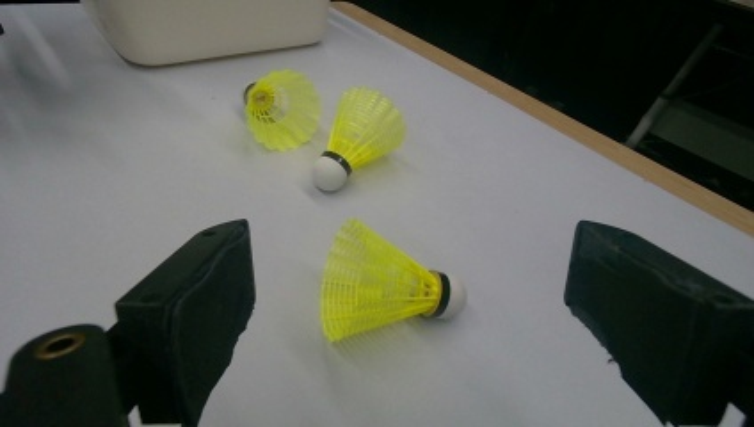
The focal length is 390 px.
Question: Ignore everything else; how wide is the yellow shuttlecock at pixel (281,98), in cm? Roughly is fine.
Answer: About 6 centimetres.

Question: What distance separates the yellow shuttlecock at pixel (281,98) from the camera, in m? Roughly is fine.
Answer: About 0.31 metres.

